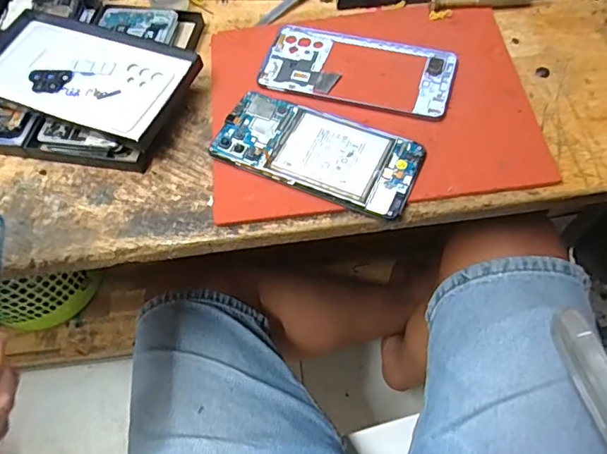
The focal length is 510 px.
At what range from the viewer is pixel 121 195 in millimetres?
400

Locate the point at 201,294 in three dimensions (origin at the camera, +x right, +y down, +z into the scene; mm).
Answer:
(-114, 75, 572)

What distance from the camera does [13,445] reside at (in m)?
0.981

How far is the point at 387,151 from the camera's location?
0.382 metres

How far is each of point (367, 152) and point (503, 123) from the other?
0.109m

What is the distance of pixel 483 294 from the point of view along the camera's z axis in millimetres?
435

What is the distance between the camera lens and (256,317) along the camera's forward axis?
60.4cm

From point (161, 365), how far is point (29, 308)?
42.6cm

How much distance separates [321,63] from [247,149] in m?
0.109

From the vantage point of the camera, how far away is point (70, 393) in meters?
1.005

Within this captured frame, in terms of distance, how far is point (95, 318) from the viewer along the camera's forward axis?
3.102 feet

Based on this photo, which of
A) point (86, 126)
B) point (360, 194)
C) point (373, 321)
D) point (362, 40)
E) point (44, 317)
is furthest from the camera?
point (44, 317)

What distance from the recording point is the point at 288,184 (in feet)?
1.253

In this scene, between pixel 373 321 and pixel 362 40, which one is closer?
pixel 362 40

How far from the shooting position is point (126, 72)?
42.6 cm

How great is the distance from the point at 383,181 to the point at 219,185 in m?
0.124

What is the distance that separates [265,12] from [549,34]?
0.251 m

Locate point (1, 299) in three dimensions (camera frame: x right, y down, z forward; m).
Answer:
(-0.450, 0.109, 0.763)

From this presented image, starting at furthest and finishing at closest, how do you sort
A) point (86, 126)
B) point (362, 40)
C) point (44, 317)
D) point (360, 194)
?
1. point (44, 317)
2. point (362, 40)
3. point (86, 126)
4. point (360, 194)

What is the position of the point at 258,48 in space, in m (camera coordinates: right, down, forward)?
(-0.039, -0.157, 0.451)

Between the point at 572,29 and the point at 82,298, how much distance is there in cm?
85.0

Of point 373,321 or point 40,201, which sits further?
point 373,321

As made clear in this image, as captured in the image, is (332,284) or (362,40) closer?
(362,40)
